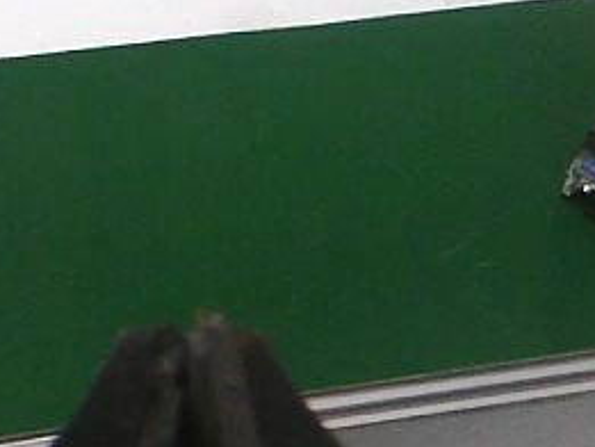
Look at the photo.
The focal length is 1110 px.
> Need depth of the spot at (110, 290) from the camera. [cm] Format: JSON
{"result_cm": 33.2}
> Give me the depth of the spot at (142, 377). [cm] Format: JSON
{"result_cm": 9.9}
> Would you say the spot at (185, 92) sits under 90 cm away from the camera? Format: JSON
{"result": true}
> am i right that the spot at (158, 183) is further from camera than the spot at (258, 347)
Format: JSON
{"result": true}
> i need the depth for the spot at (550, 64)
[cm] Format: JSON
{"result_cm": 40.8}
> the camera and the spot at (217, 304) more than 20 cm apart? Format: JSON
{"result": true}
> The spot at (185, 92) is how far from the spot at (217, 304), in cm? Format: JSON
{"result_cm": 8.8}
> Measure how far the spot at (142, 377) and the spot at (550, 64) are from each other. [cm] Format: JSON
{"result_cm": 33.3}
